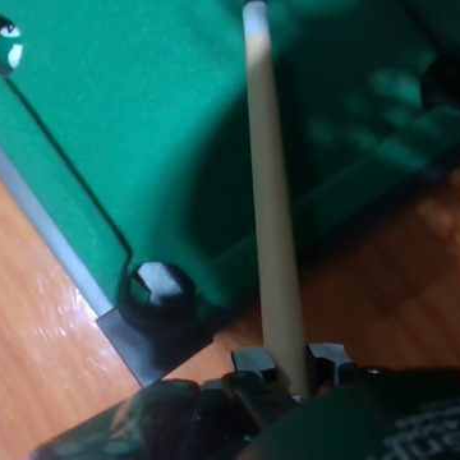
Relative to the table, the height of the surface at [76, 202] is 3in.
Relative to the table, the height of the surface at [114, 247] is 3in.
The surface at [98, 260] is 3in above the table.
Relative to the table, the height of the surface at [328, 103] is 2in.
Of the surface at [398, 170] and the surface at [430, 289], the surface at [398, 170] is higher.
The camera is 13in above the table.
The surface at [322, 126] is 2in above the table.
